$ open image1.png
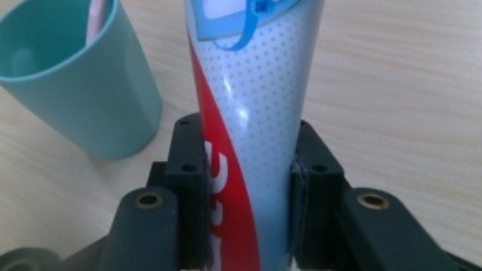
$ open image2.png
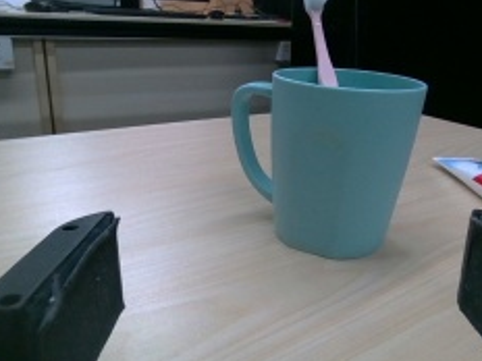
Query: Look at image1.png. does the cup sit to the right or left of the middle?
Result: Left.
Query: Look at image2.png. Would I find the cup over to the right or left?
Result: Right.
